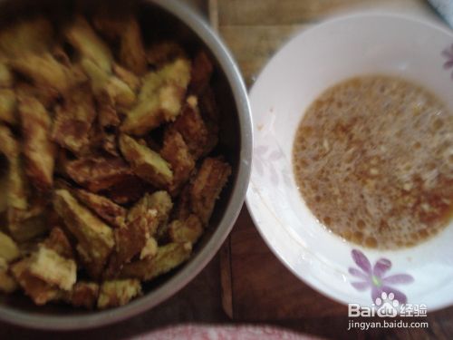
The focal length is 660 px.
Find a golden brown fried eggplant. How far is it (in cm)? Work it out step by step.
Pixel: (37, 143)
Edge pixels: (30, 97), (44, 190)
Size in pixels = √((44 - 30)² + (190 - 97)²) = 94 px
Physical size ≈ 5.6 cm
Distance from the camera = focal length · physical size / size in pixels = 660 · 5.6 / 94 = 39.3 cm
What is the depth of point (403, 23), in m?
0.48
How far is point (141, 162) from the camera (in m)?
0.40
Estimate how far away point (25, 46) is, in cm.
41.1
